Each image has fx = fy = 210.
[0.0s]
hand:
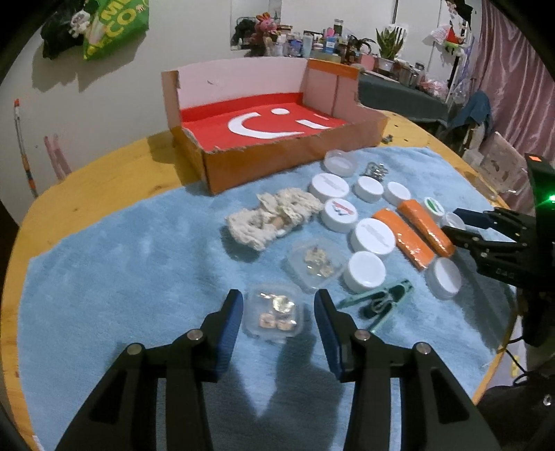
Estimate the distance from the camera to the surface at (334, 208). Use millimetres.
Roughly 176 mm
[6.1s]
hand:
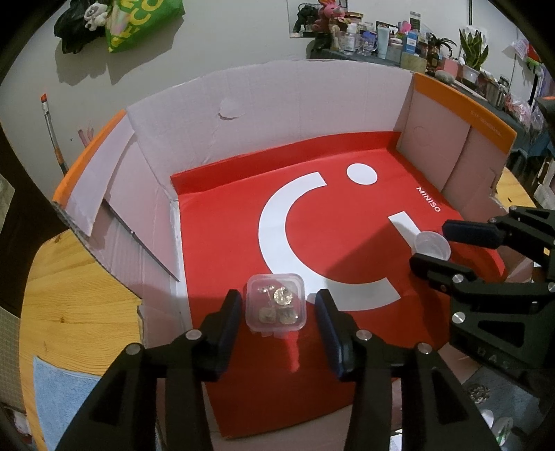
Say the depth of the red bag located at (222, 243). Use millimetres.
Roughly 156 mm
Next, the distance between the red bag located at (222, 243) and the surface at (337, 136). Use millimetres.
Roughly 148 mm
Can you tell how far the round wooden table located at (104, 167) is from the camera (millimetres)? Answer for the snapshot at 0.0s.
Roughly 241 mm
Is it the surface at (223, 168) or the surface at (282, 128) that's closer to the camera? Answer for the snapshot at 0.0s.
The surface at (223, 168)
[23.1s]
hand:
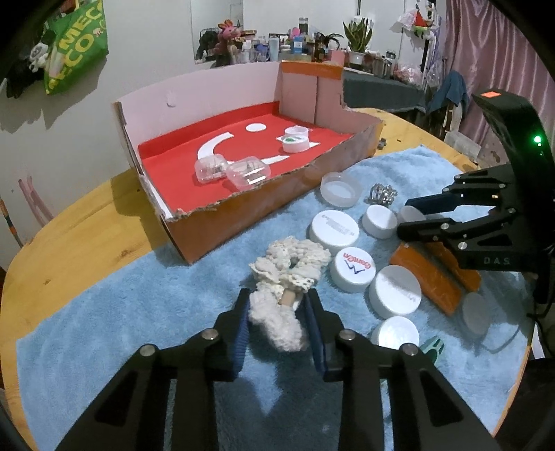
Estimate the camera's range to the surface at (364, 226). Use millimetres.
Roughly 169 mm
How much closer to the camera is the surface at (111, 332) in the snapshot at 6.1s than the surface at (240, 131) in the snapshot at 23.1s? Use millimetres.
160 mm
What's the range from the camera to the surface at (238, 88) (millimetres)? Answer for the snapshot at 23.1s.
Roughly 264 mm
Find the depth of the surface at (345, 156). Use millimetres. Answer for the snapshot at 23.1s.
Roughly 193 mm
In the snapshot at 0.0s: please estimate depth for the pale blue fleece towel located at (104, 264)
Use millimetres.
Roughly 141 mm
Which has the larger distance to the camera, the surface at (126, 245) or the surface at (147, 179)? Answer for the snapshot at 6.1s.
The surface at (147, 179)
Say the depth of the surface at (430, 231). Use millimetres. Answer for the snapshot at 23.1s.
Roughly 130 mm
